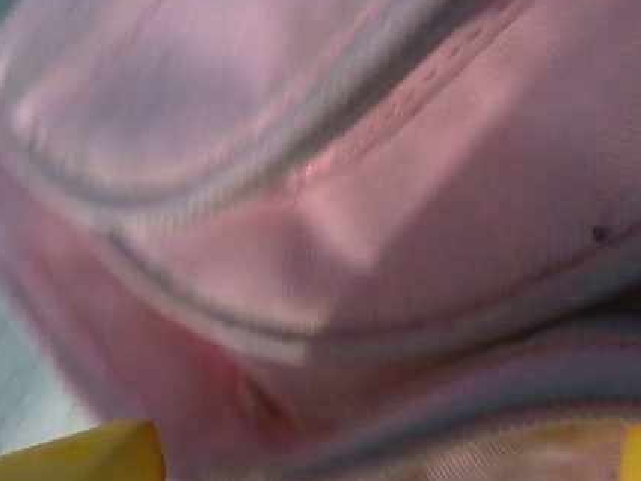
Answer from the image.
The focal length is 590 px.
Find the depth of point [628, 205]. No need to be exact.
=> approx. 9 cm
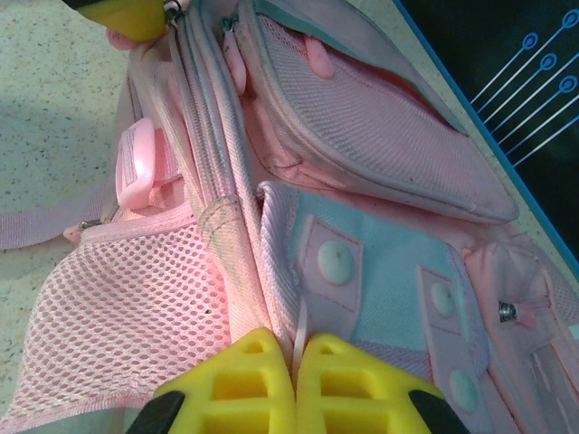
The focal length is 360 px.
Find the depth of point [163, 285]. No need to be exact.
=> approx. 12 cm
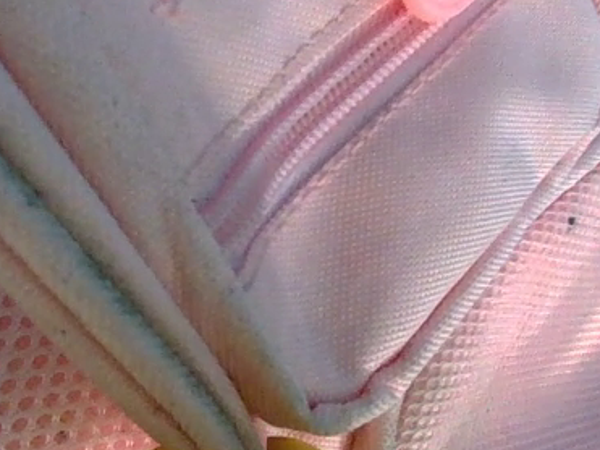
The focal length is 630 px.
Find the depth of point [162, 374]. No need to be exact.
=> approx. 7 cm
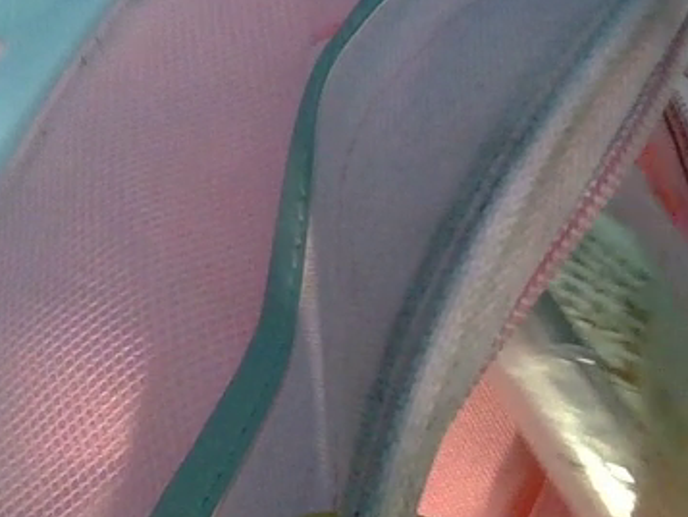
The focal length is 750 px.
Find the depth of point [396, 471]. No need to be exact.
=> approx. 7 cm
